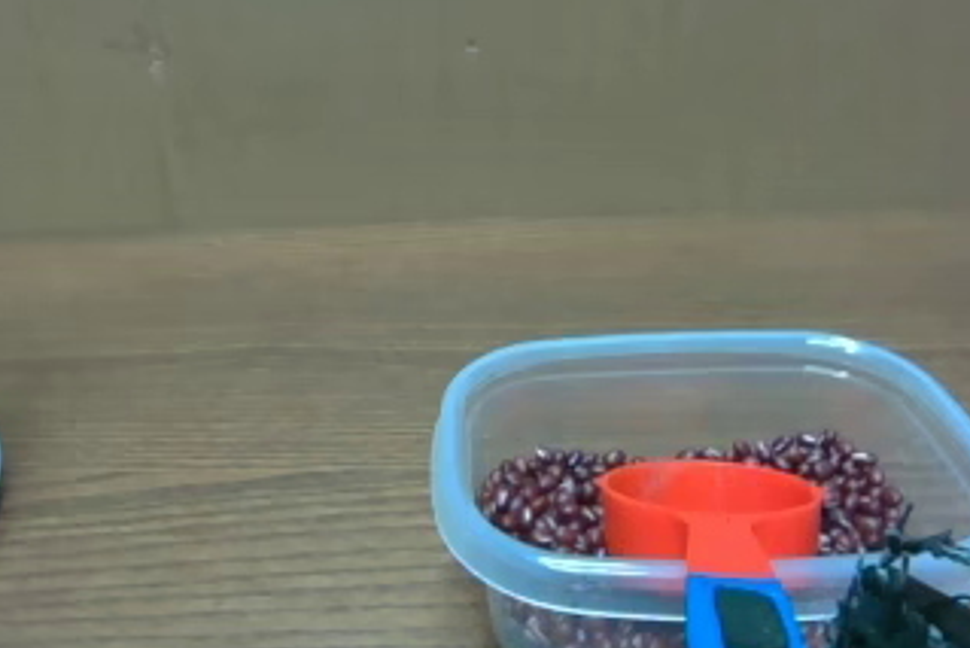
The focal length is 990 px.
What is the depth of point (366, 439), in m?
0.429
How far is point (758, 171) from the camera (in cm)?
59.9
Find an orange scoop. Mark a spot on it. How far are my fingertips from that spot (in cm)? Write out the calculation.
Where the fingertips would meet: pixel (358, 613), depth: about 9.5 cm
Orange scoop: pixel (743, 527), depth: about 26.0 cm
Ahead = object depth - fingertip depth = 26.0 - 9.5 = 16.5 cm
Right of the fingertips: about 10.2 cm
Down from the fingertips: about 3.8 cm
Distance = sqrt(ahead^2 + right^2 + down^2) = sqrt(16.5^2 + 10.2^2 + 3.8^2) = 19.8 cm
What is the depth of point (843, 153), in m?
0.589
